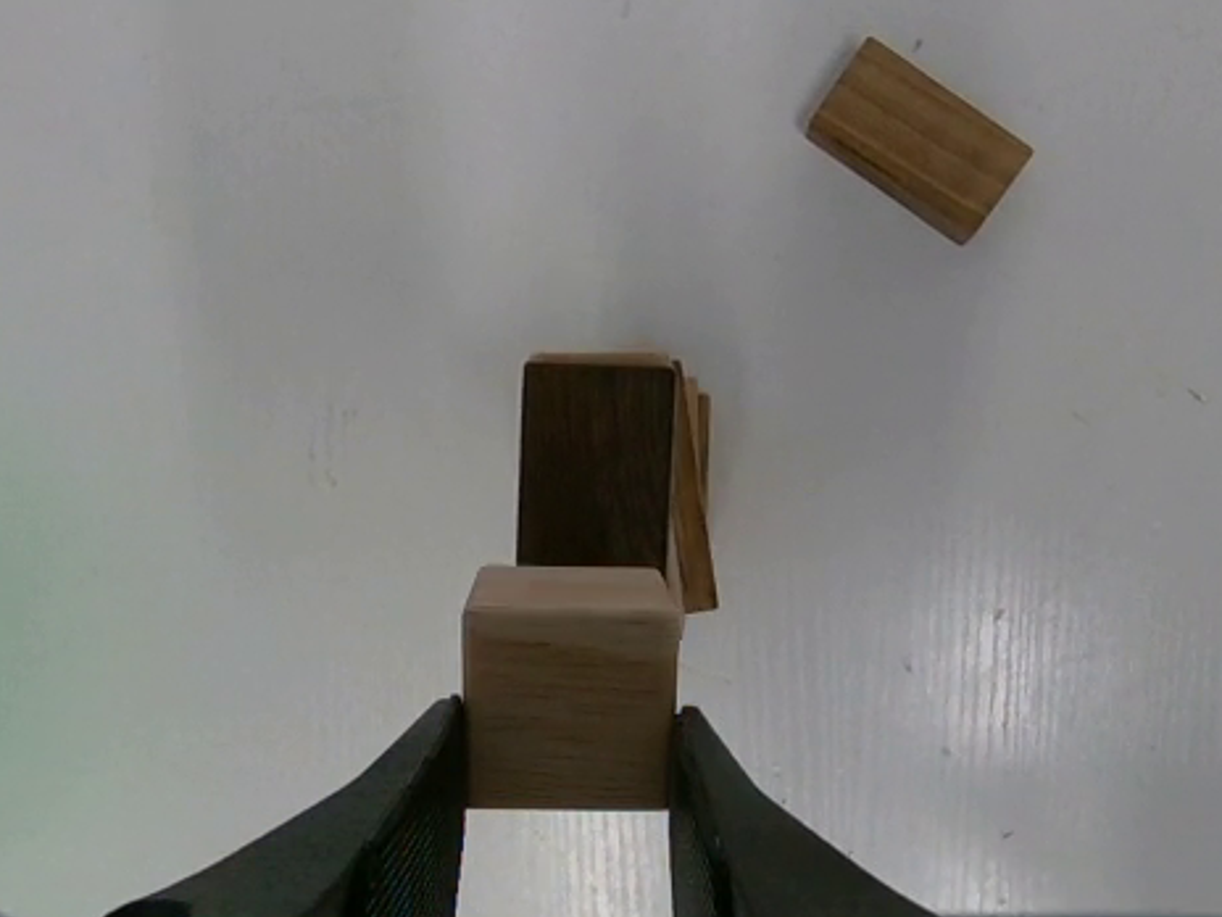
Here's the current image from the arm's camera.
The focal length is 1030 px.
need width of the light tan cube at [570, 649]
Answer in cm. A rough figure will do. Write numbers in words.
Three centimetres
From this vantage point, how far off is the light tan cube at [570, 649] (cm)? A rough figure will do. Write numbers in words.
Fourteen centimetres
